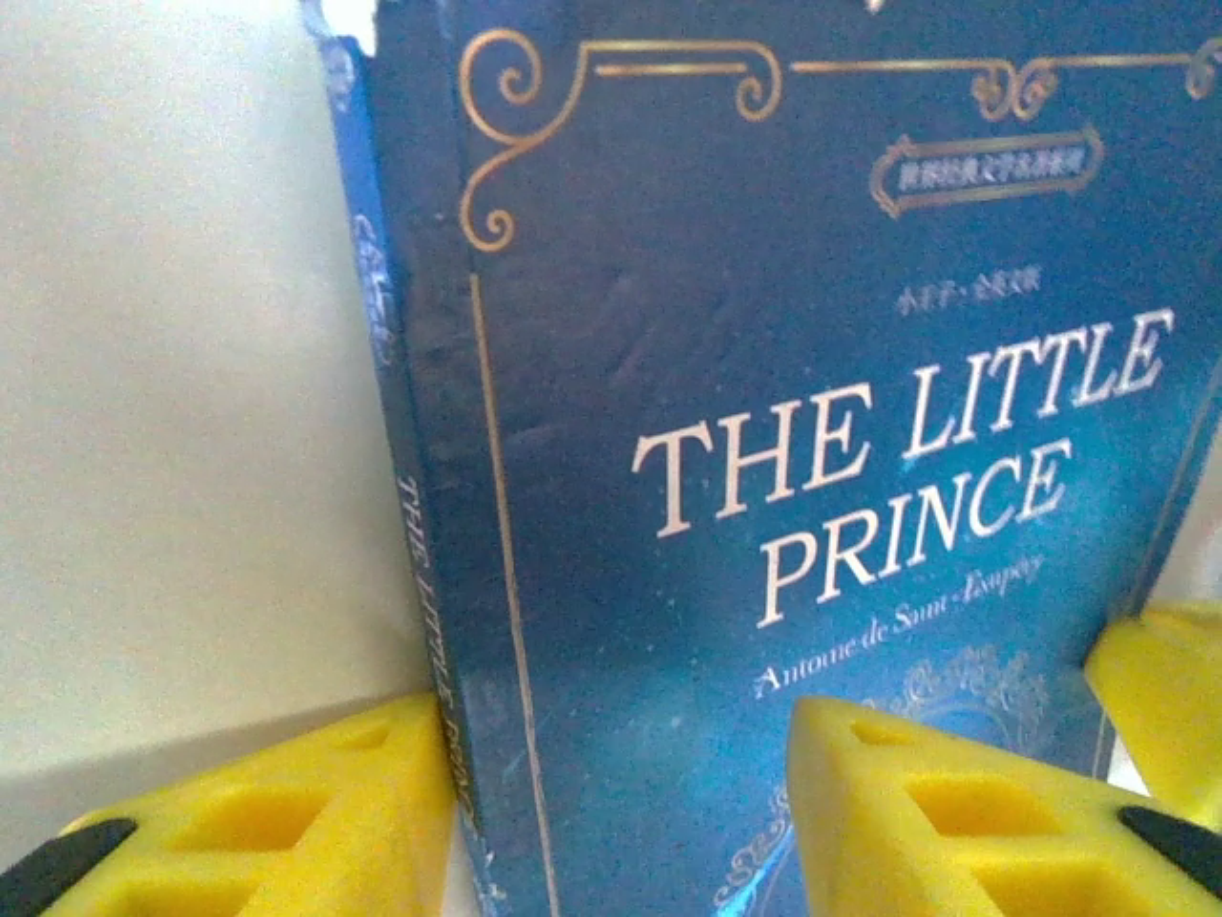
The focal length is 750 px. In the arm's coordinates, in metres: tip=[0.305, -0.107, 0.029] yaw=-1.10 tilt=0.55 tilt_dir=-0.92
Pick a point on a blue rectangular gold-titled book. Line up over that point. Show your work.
Blue rectangular gold-titled book: pixel (802, 440)
Spot straight below the gripper: (624, 737)
Error right in the image ≈ 0.023 m
Error up in the image ≈ 0.036 m
Image right, in the arm's axes = (cos(yaw), sin(yaw)) = (cos(-1.10), sin(-1.10)) = (0.454, -0.891)
Image up, in the arm's axes = (-sin(yaw), cos(yaw)) = (0.891, 0.454)
Move = error right × image right + error up × image up = 0.023 × (0.454, -0.891) + 0.036 × (0.891, 0.454) = (0.043, -0.004) m
Goal = tip + move = (0.305, -0.107) + (0.043, -0.004) = (0.348, -0.111) m
Distance to move = √(0.043² + (-0.004)²) = 0.043 m
Already lined up (within 0.02 m)? 0.043 ≥ 0.02, so no
